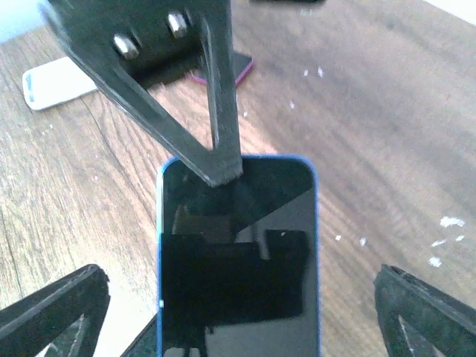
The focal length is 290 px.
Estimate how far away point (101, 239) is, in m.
0.296
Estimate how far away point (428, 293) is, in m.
0.071
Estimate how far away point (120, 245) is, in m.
0.292
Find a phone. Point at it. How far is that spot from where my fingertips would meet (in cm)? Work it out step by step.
Where the fingertips would meet: pixel (241, 283), depth ≈ 9.5 cm
Phone: pixel (239, 271), depth ≈ 12.6 cm
Forward = object depth − fingertip depth = 12.6 − 9.5 = 3.1 cm
Right of the fingertips ≈ 0.0 cm
Down from the fingertips ≈ 0.6 cm
Distance = √(forward² + right² + down²) = √(3.1² + 0.0² + 0.6²) = 3.2 cm
